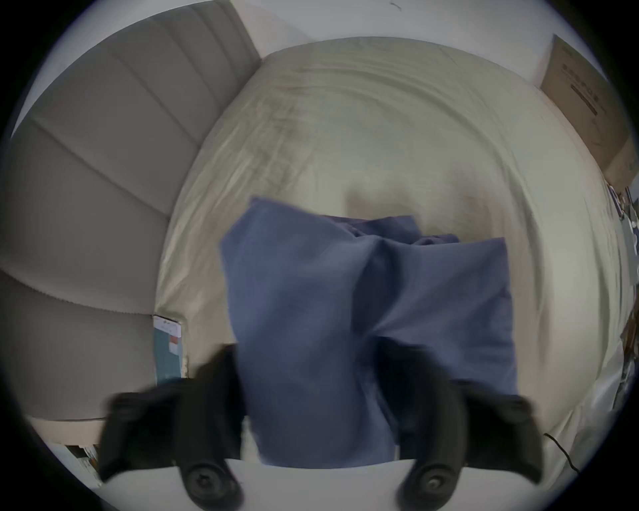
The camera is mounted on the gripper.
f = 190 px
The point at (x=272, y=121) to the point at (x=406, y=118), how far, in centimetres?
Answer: 20.6 centimetres
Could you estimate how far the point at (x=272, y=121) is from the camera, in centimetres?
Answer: 25.0 centimetres
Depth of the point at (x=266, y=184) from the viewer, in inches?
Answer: 8.4 inches
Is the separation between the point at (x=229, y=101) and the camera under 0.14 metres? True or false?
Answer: false
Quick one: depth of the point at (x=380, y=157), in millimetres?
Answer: 193 millimetres
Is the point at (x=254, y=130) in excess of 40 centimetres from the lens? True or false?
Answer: false
